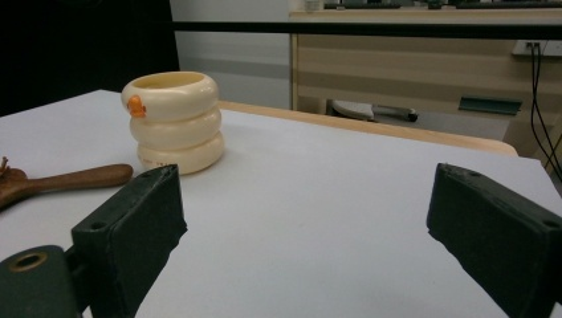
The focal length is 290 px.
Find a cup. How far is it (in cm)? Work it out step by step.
Pixel: (170, 98)
Endpoints: (130, 128), (220, 118)
Apparent size = √((220 − 130)² + (128 − 118)²) = 91 px
Physical size ≈ 9.7 cm
Depth = focal length × physical size ÷ apparent size = 290 × 9.7 ÷ 91 = 30.9 cm
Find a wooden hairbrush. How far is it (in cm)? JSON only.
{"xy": [108, 175], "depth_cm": 30.0}
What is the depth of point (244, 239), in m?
0.239
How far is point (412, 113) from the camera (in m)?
2.056
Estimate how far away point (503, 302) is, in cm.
7.2
